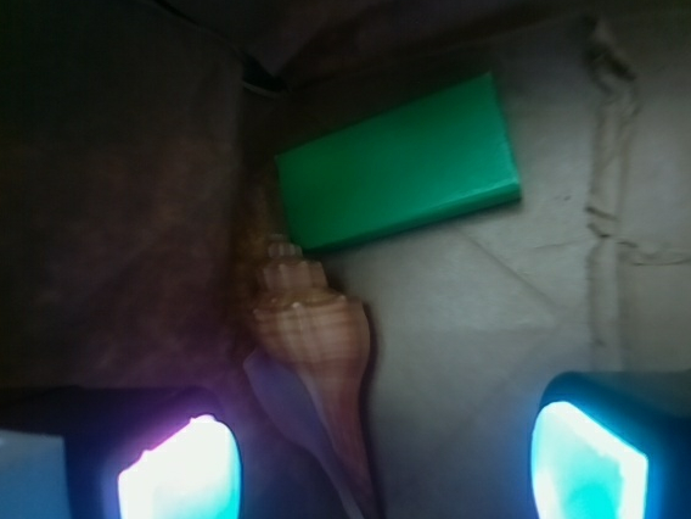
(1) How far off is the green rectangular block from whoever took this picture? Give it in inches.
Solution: 3.9 inches
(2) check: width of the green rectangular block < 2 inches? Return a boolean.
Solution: true
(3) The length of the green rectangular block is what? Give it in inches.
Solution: 2.4 inches
